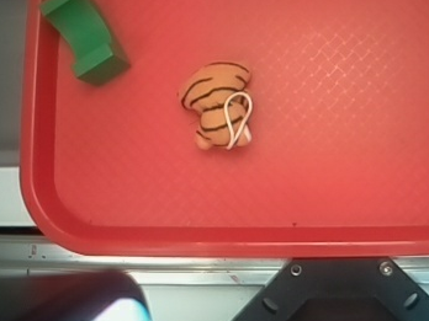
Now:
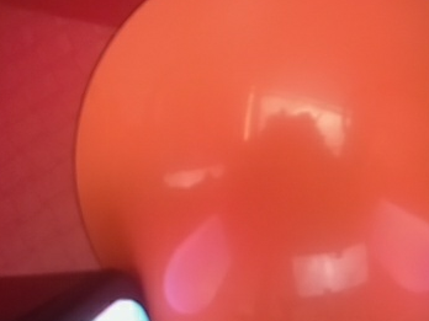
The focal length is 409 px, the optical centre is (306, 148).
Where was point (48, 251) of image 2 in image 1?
out of view
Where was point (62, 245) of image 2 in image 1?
out of view
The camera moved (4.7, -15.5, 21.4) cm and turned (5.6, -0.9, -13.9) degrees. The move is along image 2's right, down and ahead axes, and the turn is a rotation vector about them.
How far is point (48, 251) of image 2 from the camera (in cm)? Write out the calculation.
In image 1: out of view, so can't triangulate
Depth by eye ~ 9.8 cm
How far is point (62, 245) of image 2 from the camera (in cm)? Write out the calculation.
In image 1: out of view, so can't triangulate
Depth by eye ~ 9.9 cm
